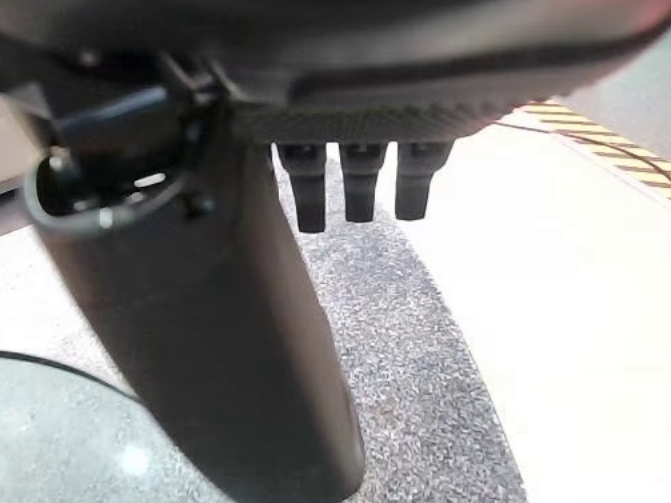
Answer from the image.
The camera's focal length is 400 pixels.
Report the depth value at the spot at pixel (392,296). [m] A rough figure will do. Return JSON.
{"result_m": 0.53}
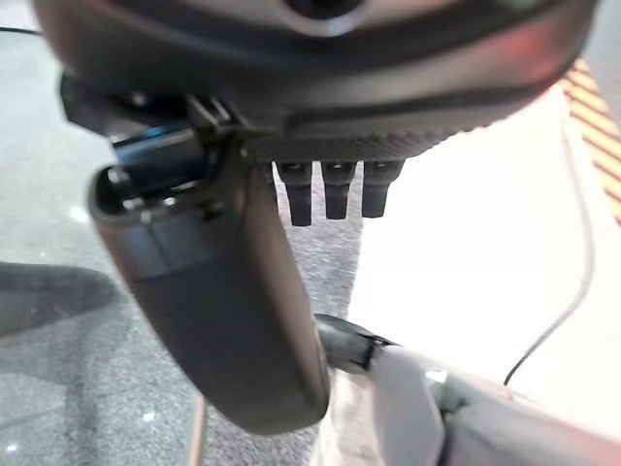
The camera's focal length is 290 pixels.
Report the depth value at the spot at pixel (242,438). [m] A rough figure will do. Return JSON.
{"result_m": 0.40}
